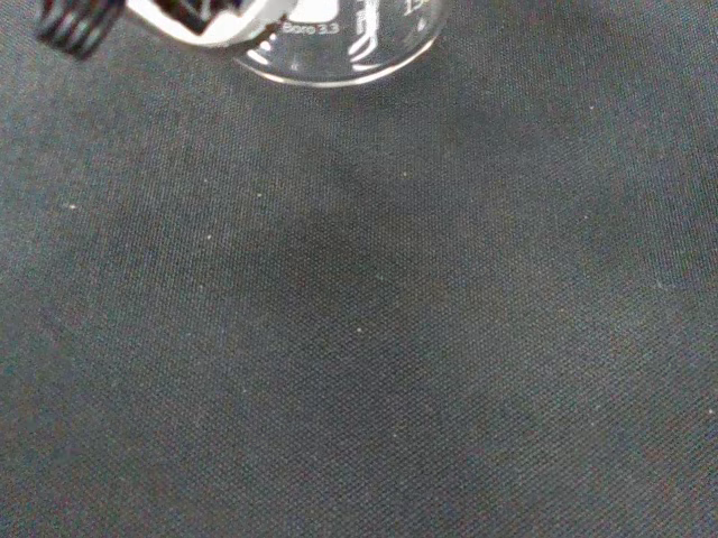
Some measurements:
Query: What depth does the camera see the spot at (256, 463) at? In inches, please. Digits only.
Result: 5.3
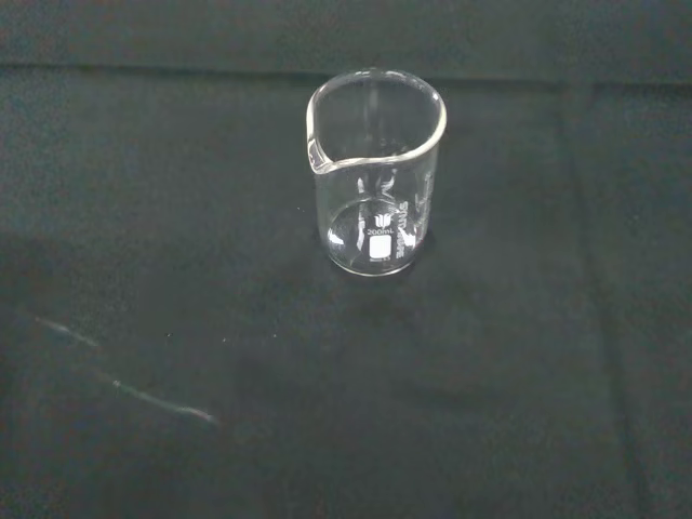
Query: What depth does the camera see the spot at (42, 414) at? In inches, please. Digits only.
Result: 13.2
